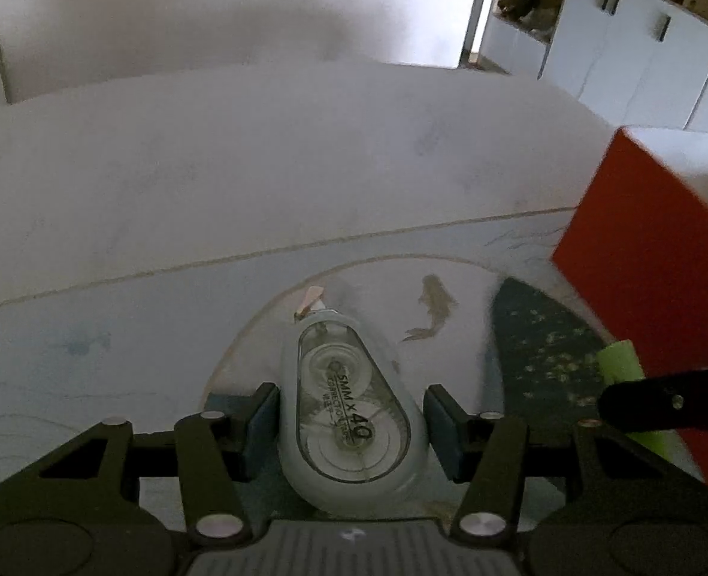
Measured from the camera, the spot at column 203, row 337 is 0.221 meters away.
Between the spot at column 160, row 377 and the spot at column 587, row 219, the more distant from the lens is the spot at column 587, row 219.
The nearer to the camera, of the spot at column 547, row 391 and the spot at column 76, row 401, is the spot at column 76, row 401.
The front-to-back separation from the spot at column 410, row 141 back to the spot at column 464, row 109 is 0.065 meters.
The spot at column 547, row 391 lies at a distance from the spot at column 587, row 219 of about 0.111 meters.
